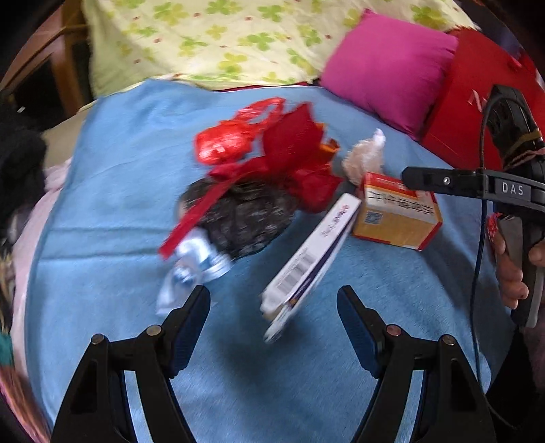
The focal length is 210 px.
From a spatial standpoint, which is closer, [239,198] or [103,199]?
[239,198]

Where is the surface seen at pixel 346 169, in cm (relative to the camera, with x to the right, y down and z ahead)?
(8.5, -7.3, 21.9)

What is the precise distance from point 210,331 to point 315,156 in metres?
0.17

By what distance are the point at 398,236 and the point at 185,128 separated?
0.37 metres

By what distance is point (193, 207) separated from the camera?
16.5 cm

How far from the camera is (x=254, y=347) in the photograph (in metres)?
0.14

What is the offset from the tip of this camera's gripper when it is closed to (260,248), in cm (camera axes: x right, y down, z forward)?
(-0.9, -2.2, 4.3)

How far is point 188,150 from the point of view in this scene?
10.85 inches

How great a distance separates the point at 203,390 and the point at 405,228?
8.20 inches

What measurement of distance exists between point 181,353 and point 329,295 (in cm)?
12.4

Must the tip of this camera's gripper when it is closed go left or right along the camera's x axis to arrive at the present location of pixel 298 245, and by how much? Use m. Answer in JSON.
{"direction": "right", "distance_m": 0.025}

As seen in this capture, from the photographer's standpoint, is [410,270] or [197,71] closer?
[410,270]

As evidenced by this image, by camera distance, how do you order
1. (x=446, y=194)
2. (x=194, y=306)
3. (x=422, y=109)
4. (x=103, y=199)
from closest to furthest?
(x=194, y=306)
(x=446, y=194)
(x=103, y=199)
(x=422, y=109)

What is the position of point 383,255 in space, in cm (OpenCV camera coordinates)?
(10.7, 2.1, 18.0)

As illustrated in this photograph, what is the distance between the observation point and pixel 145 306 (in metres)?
0.14

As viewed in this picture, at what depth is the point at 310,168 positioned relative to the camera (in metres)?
0.18

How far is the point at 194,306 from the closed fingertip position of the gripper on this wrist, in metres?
0.05

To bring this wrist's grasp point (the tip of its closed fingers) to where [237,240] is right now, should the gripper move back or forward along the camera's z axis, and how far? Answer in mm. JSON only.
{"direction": "forward", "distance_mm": 33}

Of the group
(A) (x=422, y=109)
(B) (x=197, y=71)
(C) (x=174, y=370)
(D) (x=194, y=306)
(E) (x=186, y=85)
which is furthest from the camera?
(B) (x=197, y=71)

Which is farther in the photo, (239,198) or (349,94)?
(349,94)

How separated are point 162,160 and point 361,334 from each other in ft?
1.02

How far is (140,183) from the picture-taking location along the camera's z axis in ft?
0.77

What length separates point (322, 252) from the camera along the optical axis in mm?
133

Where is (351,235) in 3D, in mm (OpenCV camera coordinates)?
(77, 2, 192)

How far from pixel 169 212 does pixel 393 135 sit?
424 millimetres

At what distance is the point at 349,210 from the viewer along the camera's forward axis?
150 millimetres

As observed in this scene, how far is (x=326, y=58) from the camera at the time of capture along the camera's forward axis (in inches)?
22.41
